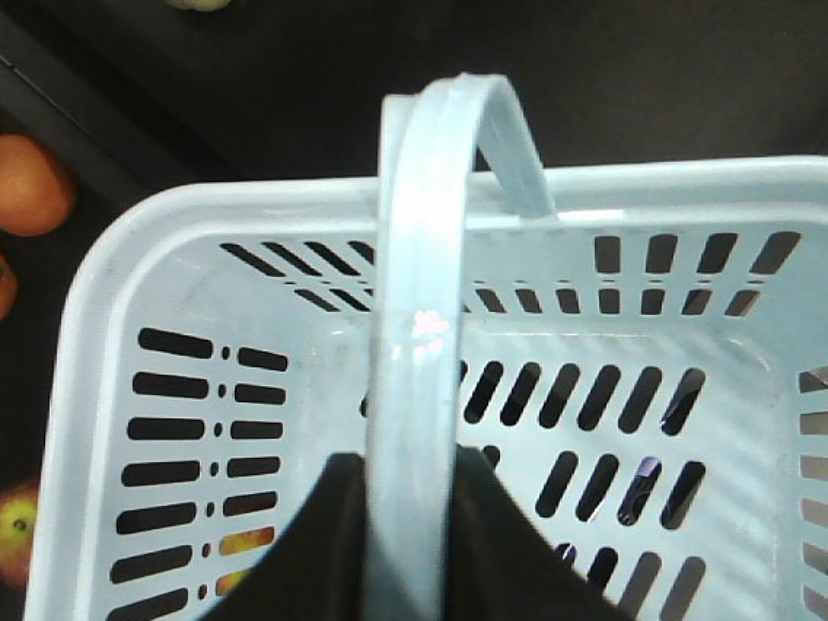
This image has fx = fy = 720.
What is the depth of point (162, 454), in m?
0.27
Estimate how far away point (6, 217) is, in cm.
53.5
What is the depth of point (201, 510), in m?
0.29
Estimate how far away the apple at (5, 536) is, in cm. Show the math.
True size ≈ 5.7 cm
Endpoints: (0, 580), (12, 486)
Apparent size = √((12 − 0)² + (580 − 486)²) = 95 px
Distance from the camera = focal length × true size ÷ apparent size = 720 × 5.7 ÷ 95 = 43.2 cm
